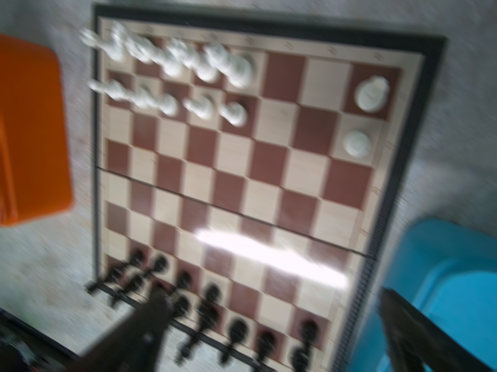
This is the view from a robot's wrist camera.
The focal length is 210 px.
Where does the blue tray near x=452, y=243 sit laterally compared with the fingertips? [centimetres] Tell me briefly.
That's 10.8 centimeters right.
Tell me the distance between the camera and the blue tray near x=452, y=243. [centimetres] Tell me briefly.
It's roughly 12.6 centimeters from the lens.
